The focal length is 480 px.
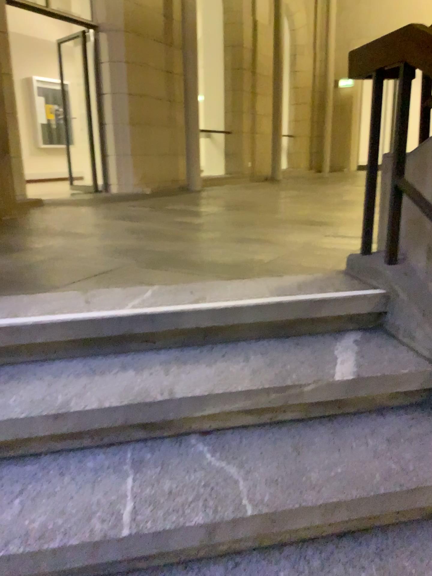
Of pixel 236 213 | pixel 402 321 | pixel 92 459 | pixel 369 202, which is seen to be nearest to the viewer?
pixel 92 459

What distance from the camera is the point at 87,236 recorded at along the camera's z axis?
122 inches

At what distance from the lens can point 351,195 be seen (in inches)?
189

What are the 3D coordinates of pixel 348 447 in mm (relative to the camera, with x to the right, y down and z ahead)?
(385, 478, 1388)

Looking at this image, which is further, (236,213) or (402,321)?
(236,213)

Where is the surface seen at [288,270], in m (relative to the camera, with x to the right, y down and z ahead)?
(0.32, -0.05, 2.15)

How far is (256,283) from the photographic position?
6.37 feet

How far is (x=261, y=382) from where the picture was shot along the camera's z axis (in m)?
1.47

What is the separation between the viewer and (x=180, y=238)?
296 cm

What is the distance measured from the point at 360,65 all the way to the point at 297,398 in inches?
53.5

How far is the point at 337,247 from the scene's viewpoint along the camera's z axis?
264cm

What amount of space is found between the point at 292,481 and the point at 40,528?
2.04ft

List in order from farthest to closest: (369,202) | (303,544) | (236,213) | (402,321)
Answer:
1. (236,213)
2. (369,202)
3. (402,321)
4. (303,544)

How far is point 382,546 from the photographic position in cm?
124

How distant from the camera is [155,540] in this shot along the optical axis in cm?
113

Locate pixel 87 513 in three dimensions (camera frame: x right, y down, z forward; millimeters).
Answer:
(-303, 551, 1150)

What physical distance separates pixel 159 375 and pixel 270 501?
1.70 feet

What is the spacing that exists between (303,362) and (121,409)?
61 cm

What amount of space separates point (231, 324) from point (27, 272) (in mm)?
1041

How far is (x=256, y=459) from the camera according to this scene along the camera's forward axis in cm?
135

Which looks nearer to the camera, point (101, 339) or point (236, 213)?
point (101, 339)

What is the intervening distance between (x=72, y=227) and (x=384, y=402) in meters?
2.56

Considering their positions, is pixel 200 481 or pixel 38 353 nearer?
pixel 200 481
